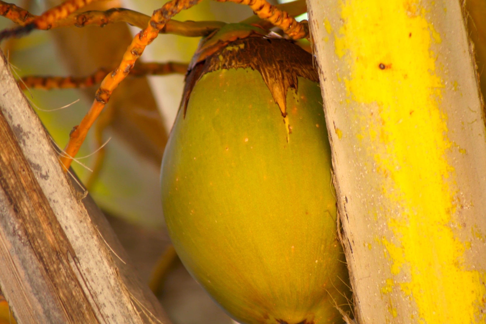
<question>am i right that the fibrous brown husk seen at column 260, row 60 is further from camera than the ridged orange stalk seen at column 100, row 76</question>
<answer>No.</answer>
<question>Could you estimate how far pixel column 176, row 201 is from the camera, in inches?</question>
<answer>19.6 in.</answer>
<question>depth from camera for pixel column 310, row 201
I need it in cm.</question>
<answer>Pixel column 310, row 201 sits about 46.4 cm away.</answer>
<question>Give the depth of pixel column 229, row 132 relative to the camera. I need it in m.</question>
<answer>That's 0.475 m.</answer>
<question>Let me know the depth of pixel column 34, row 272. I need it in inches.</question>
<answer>Maybe 16.5 in.</answer>
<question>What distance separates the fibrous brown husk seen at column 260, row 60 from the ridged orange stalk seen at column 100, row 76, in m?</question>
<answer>0.182 m or so.</answer>
